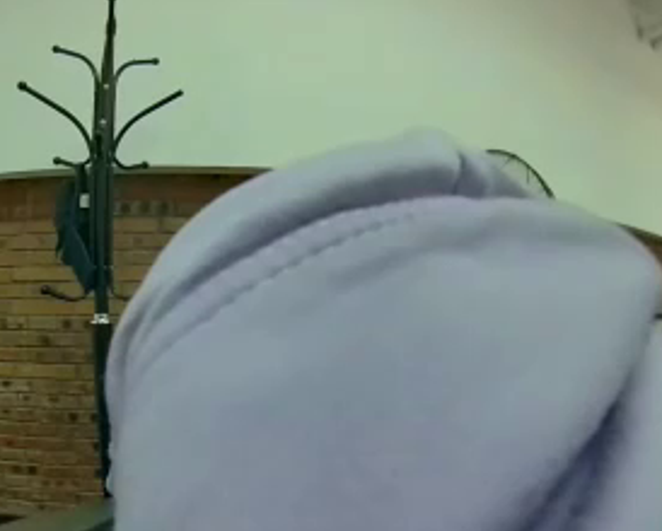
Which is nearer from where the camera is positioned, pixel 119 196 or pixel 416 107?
pixel 119 196

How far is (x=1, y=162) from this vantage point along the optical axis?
82.1 cm

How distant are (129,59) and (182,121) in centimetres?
28.4

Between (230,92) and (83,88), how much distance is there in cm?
46.9

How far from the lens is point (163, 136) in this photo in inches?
39.99

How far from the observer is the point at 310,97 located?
3.904ft

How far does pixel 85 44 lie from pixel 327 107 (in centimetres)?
81.6

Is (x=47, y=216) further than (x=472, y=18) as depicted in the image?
No

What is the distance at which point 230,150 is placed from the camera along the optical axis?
1.090 m

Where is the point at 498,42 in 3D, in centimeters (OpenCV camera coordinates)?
(76.0, -95.4, 151.2)

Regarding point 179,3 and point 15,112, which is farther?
point 179,3

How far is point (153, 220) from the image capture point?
112.7 cm

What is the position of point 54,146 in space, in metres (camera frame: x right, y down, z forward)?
(-0.808, -0.404, 0.889)

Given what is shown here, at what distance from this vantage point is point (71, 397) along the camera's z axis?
0.985 meters

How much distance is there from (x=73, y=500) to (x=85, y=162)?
123.6cm

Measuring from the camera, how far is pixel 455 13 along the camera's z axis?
56.52 inches

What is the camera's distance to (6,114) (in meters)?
0.827

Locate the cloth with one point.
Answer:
[380, 500]
